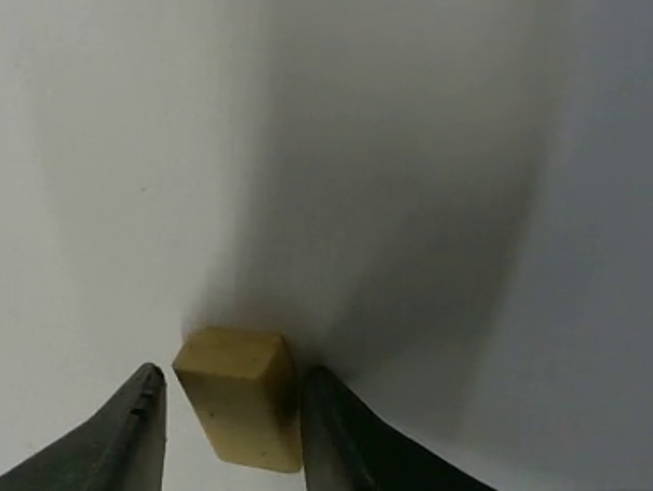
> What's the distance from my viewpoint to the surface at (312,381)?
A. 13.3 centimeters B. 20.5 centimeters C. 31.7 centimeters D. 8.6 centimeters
A
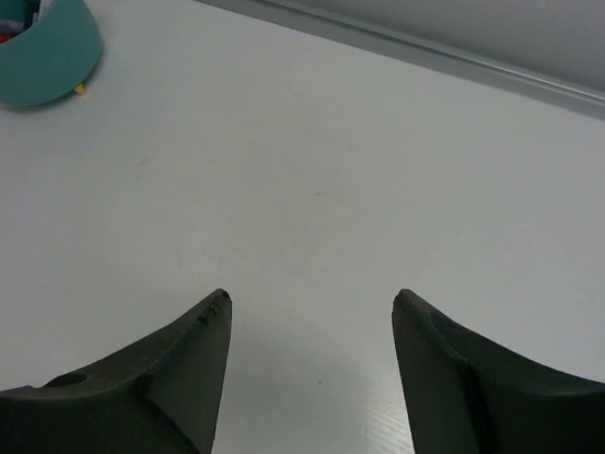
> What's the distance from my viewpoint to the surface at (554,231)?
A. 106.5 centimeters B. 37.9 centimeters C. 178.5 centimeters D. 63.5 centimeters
B
